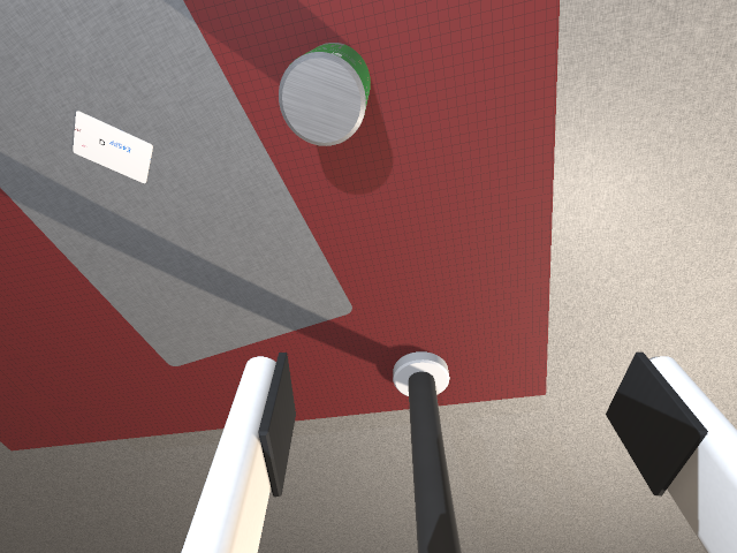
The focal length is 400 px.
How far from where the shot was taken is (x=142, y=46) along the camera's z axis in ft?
1.372

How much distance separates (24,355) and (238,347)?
375 mm

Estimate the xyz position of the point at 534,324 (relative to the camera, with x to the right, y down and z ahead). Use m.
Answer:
(0.247, 0.071, 0.600)

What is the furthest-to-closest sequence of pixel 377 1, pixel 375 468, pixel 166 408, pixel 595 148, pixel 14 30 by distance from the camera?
pixel 375 468, pixel 595 148, pixel 166 408, pixel 14 30, pixel 377 1

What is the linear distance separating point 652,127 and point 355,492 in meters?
2.493

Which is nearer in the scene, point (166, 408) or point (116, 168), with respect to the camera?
point (116, 168)

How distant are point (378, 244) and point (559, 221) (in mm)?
1201

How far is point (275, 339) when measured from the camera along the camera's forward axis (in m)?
0.639

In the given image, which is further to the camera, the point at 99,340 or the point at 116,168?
the point at 99,340

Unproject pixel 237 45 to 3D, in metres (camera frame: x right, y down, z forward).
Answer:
(-0.134, -0.237, 0.414)

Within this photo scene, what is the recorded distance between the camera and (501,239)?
0.524 metres

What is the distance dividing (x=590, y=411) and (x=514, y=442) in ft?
1.434

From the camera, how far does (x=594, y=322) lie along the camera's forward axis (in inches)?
69.13

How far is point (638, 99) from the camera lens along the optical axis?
1.263m

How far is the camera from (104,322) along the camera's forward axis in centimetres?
63.4

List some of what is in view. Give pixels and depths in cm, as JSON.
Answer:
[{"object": "card", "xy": [112, 148], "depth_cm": 47.8}, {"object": "can", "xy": [325, 93], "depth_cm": 33.4}]

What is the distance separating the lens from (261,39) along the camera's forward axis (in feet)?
1.346

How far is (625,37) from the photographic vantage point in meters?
1.173
